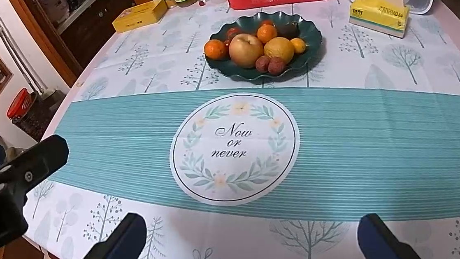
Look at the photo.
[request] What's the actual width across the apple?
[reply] ~62 mm
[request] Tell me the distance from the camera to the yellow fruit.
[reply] ~424 mm
